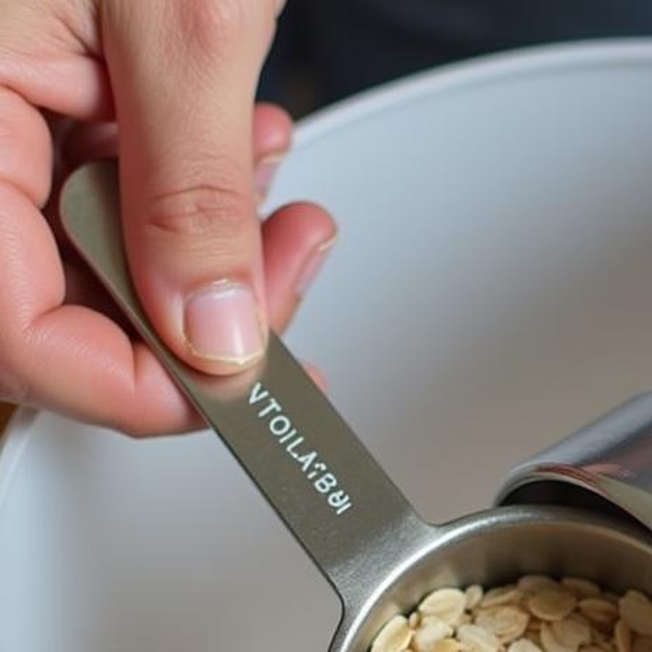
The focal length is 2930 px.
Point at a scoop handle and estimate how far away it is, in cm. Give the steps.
Pixel: (270, 423)
Opposite edges: (62, 190), (395, 571)
Apparent span = √((395 - 62)² + (571 - 190)²) = 506 px
True span ≈ 8.1 cm
Depth = focal length · true span / apparent span = 2930 · 8.1 / 506 = 46.9 cm
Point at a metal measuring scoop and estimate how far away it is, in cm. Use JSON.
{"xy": [388, 588], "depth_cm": 47.3}
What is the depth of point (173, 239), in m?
0.463
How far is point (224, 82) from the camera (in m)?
0.460
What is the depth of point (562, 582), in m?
0.495
